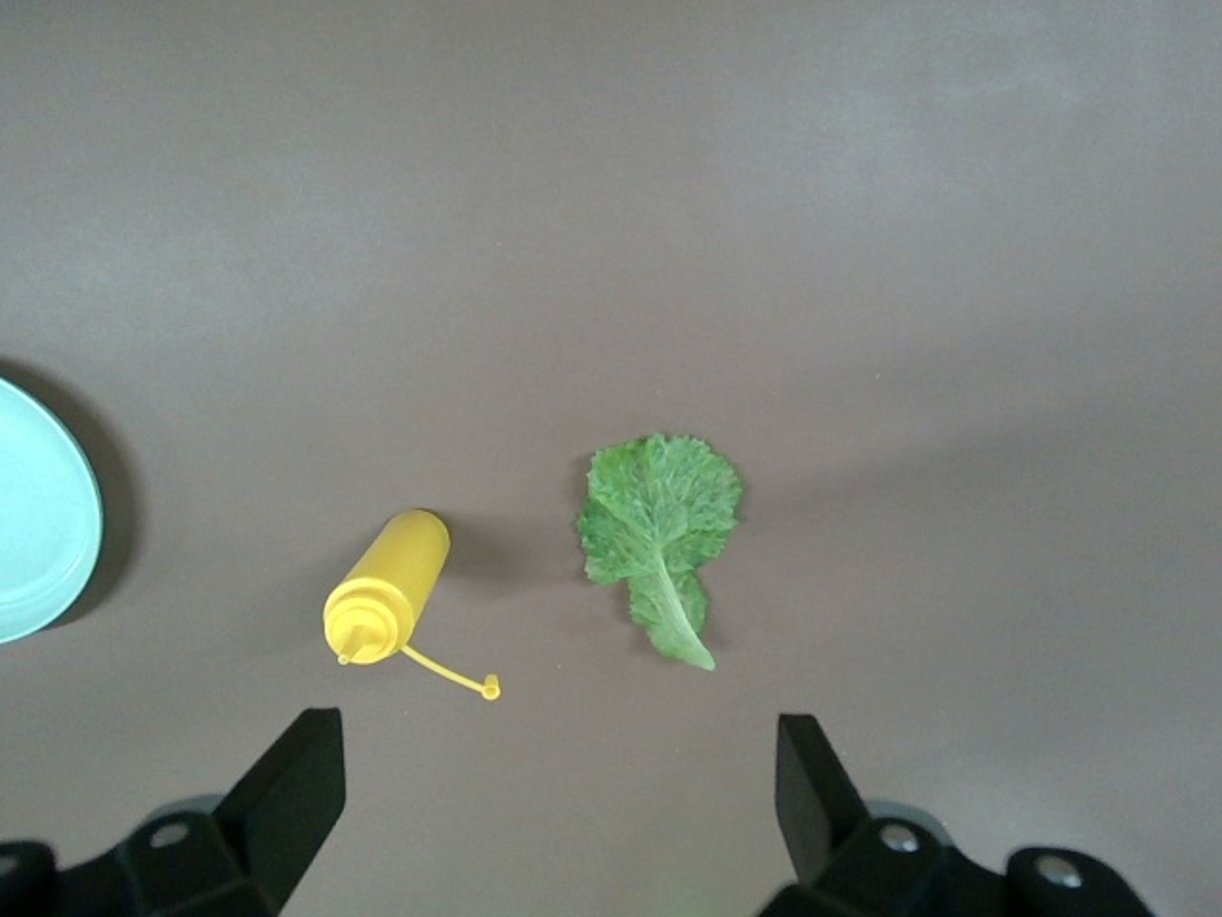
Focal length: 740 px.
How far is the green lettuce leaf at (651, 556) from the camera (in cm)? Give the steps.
Physical size ≈ 14.0 cm
Edge pixels: (641, 626), (671, 435)
Size in pixels = √((671 − 641)² + (626 − 435)²) = 193 px
Distance from the camera = focal length × physical size / size in pixels = 740 × 14.0 / 193 = 53.7 cm
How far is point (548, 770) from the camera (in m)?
0.58
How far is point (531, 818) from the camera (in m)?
0.59
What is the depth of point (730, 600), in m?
0.56
